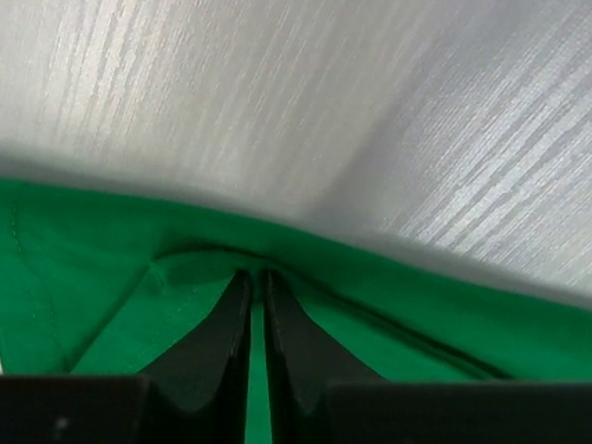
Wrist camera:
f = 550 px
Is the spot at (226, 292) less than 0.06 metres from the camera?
no

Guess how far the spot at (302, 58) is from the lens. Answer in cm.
Maybe 11.8 centimetres.

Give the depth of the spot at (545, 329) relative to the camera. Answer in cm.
14.0 centimetres or so.

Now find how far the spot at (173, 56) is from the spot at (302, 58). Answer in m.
Approximately 0.030 metres.

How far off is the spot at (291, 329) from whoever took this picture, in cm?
I'd estimate 10.2 centimetres.

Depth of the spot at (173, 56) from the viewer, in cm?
I'd estimate 12.2 centimetres.

